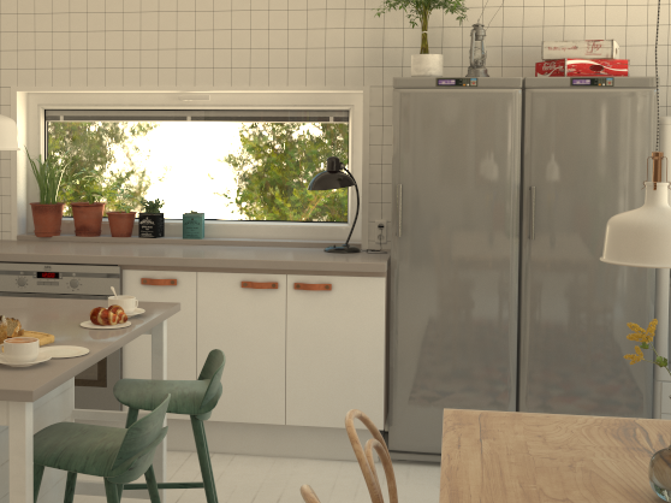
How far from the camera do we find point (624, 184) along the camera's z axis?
15.4 feet

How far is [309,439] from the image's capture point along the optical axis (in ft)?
16.4

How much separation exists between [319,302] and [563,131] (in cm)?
132

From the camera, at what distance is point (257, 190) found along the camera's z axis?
18.3ft

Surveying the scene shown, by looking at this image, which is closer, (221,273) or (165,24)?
(221,273)

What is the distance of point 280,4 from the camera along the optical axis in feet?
17.4

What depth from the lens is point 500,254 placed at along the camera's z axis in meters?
4.80

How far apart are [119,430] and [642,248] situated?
61.4 inches

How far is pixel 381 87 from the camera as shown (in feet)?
17.3

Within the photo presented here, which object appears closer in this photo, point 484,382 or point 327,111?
point 484,382

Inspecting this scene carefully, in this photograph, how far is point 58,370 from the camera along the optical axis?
2826mm

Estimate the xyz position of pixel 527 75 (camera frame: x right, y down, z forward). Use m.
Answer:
(0.93, -0.86, 5.21)

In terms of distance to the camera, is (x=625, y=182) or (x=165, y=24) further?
(x=165, y=24)

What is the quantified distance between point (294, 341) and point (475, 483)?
2.63 m

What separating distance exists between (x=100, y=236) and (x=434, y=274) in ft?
6.06

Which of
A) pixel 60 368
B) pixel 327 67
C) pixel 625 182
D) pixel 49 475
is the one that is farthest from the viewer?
pixel 327 67

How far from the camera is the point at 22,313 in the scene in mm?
3701

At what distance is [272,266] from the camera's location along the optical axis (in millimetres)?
4846

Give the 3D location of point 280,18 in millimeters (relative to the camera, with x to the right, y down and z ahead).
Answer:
(-275, -1172, 5310)

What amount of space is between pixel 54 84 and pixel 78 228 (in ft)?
2.50

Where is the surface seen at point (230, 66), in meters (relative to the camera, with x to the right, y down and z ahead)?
(-0.53, -0.94, 5.36)

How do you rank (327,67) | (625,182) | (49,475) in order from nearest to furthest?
1. (49,475)
2. (625,182)
3. (327,67)

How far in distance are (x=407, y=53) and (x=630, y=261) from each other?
3143 mm
